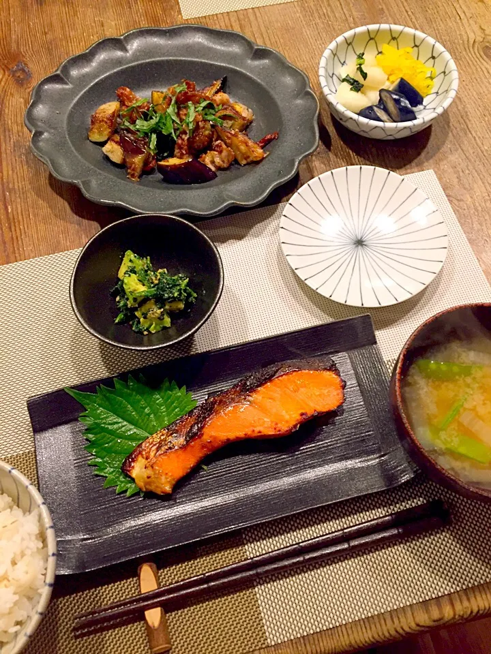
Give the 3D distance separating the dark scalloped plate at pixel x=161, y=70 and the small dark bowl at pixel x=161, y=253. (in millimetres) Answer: 190 mm
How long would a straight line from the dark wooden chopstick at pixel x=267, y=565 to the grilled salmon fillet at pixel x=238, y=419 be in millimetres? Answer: 86 mm
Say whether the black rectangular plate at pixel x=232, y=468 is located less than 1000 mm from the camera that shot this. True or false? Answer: true
